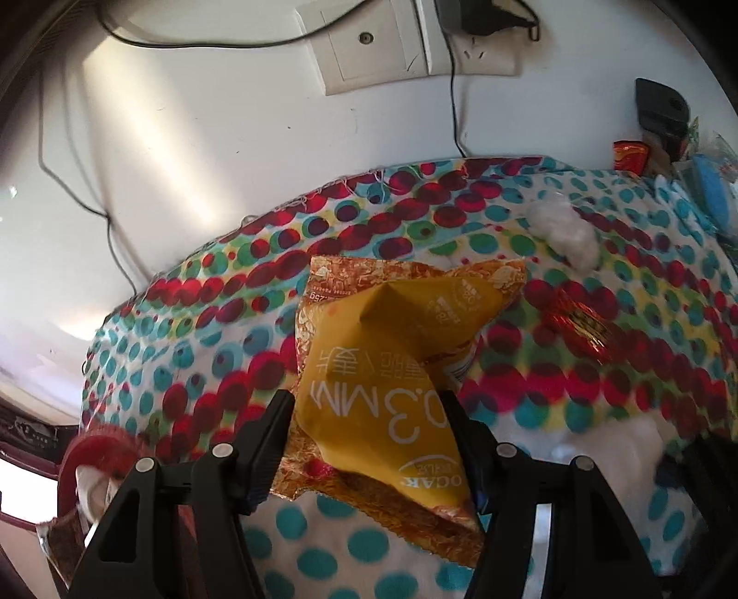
Quick sanity check: the point at (540, 327) more than 40 centimetres out from the camera? no
How far into the scene is the point at (317, 92), counting from the camera in cm? Looks like 16.7 centimetres.
Determine whether the point at (330, 153) is positioned at a distance of less than 42 centimetres from the camera. yes
depth of the point at (490, 155)
(Unit: cm) Looks like 23.5 centimetres.
